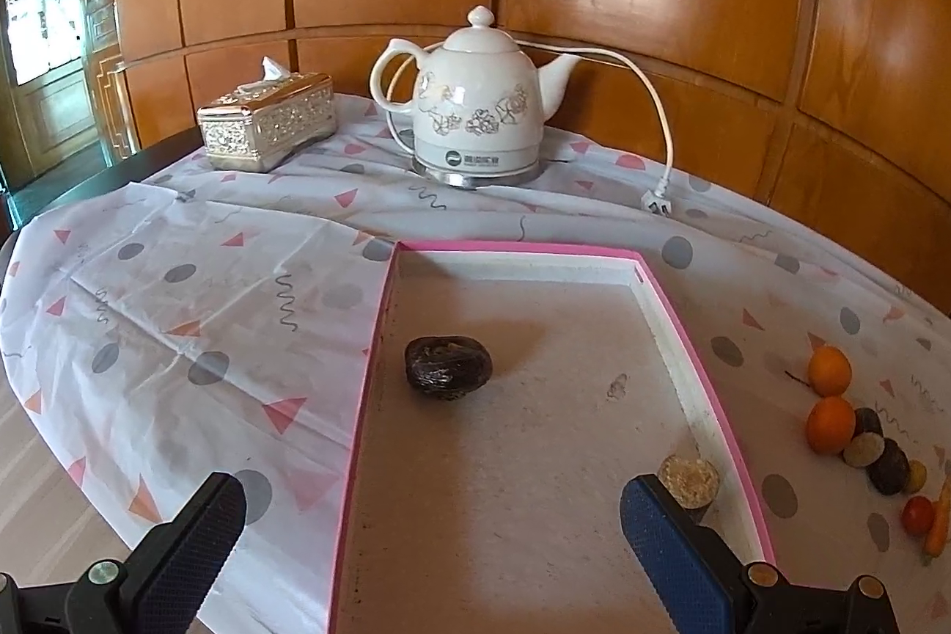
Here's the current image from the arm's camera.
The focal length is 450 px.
If y counts upward from the bottom of the image, does max(y of the dark wrinkled fruit at (447, 366), y of the white kettle) equal the y of the dark wrinkled fruit at (447, 366)? No.
To move the view from the dark wrinkled fruit at (447, 366) over to the tan round fruit at (693, 480), should the camera pan left or right? Right.
In a smallest-to-largest lineup, would putting the dark wrinkled fruit at (447, 366) after the gold tissue box at (267, 122) be a mistake? Yes.
Would the test x < width / 2 evaluate to true for the gold tissue box at (267, 122)? Yes.
The gripper is over the tan round fruit at (693, 480) and must go to the white kettle. Which way across the image should it move, left or right? Left.
